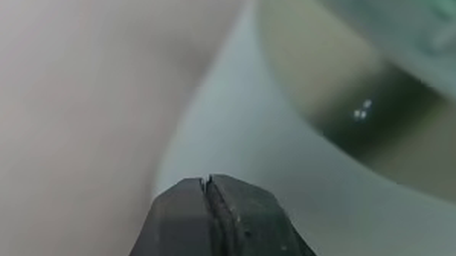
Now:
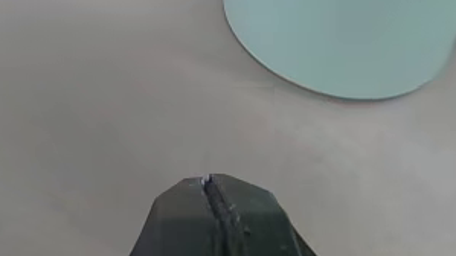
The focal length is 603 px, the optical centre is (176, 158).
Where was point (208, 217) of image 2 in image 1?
on the gripper
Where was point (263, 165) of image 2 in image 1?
out of view
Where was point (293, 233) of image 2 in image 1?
on the gripper
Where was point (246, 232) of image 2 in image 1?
on the gripper
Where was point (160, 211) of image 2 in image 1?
on the gripper
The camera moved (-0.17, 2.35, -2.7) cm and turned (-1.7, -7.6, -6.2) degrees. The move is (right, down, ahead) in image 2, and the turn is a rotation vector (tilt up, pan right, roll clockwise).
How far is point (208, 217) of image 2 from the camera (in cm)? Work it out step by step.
Match in image 1: it moves with the camera, so can't triangulate
Depth ≈ 7.5 cm
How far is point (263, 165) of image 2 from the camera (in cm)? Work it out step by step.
Match in image 1: out of view, so can't triangulate
Depth ≈ 17.2 cm
